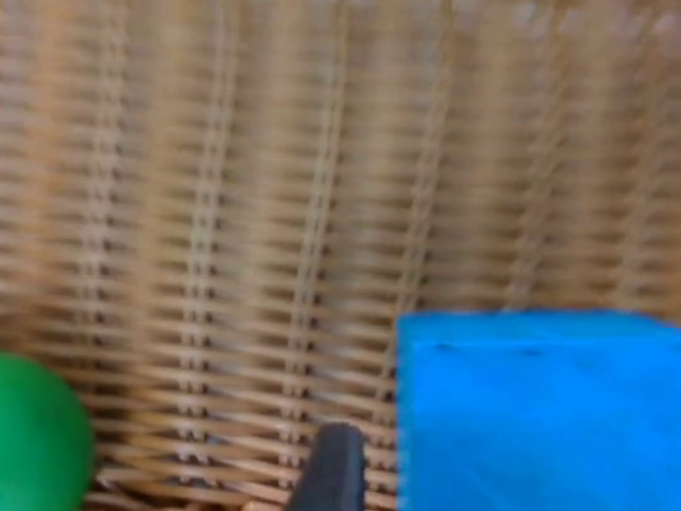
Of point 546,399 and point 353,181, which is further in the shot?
point 353,181

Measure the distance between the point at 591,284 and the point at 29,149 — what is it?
0.427ft

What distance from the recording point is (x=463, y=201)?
0.176 meters

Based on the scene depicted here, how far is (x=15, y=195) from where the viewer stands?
0.175 metres

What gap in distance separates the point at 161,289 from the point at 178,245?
0.034 feet

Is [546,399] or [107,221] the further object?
[107,221]

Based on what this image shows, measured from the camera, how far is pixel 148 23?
6.92 inches

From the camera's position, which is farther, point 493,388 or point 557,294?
point 557,294

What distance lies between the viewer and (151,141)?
0.176m

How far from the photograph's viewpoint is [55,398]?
5.99 inches

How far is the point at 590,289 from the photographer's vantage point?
0.176 m

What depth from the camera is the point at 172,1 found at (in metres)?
0.176

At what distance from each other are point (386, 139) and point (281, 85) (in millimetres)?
27

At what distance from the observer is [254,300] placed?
175mm

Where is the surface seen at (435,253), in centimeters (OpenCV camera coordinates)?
(2.1, 0.0, 17.6)

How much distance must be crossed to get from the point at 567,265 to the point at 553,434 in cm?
6.1

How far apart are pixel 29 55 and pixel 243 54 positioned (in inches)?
1.88

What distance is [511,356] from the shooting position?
0.409ft

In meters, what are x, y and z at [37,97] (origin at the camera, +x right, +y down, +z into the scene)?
(-0.068, -0.036, 0.175)

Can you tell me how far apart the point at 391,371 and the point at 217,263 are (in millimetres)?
47

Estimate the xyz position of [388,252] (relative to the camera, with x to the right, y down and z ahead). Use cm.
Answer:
(1.1, -0.1, 17.6)
